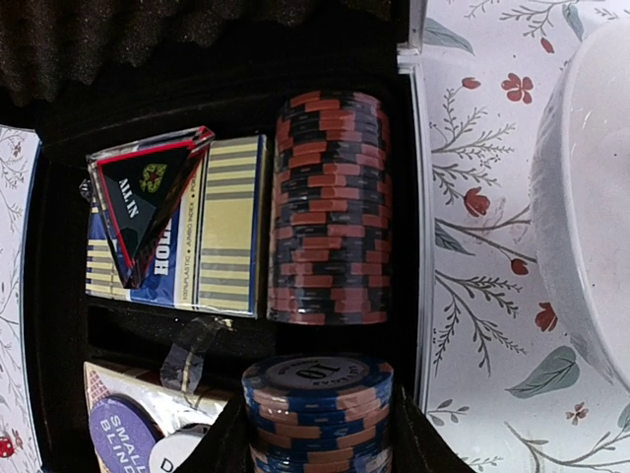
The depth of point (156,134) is 12.0 centimeters.
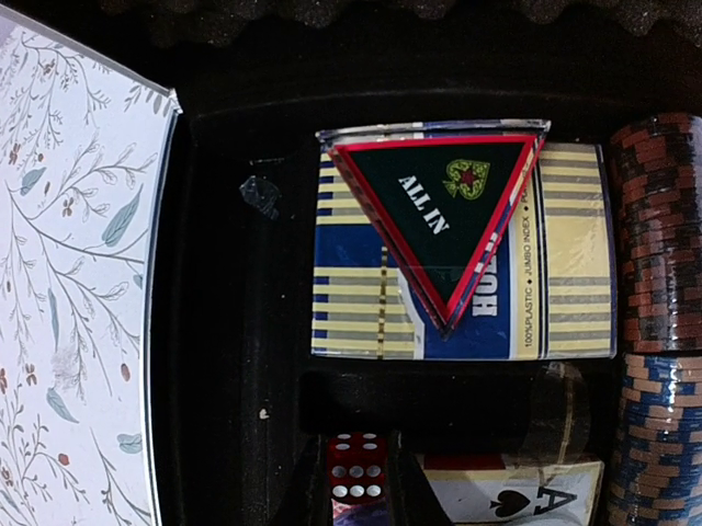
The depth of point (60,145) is 17.8 centimeters.
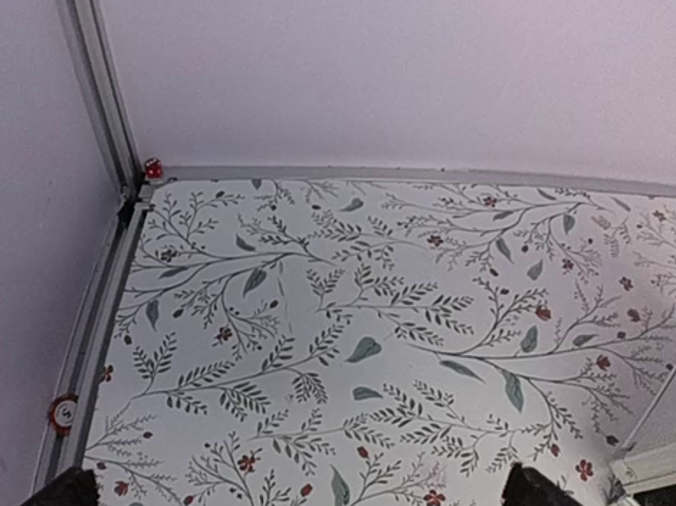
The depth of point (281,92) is 49.0 centimeters.
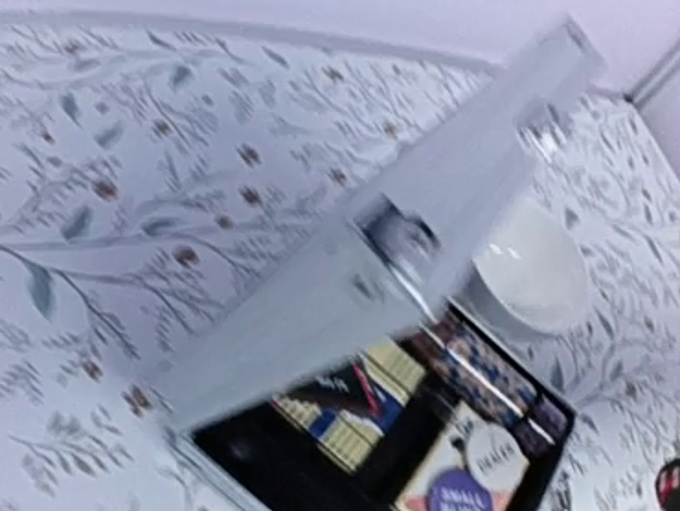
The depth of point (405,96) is 59.5 centimeters.
